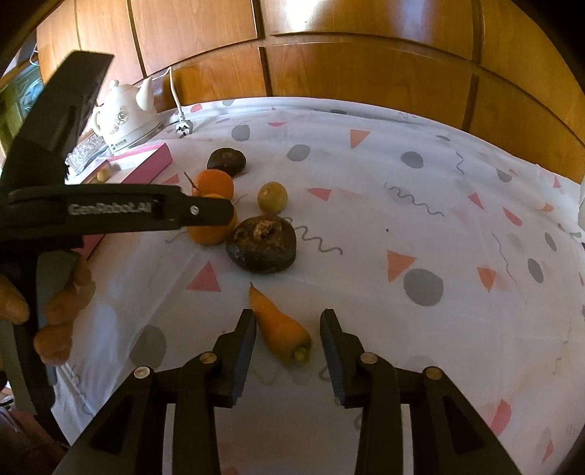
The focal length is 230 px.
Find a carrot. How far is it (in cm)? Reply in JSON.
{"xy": [287, 340], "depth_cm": 10.7}
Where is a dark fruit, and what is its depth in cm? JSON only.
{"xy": [263, 244], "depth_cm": 14.0}
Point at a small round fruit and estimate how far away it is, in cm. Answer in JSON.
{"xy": [273, 197], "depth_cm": 17.7}
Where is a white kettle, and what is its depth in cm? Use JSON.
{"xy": [127, 117], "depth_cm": 33.0}
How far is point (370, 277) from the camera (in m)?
0.14
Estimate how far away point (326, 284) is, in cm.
14.1
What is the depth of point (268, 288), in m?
0.14
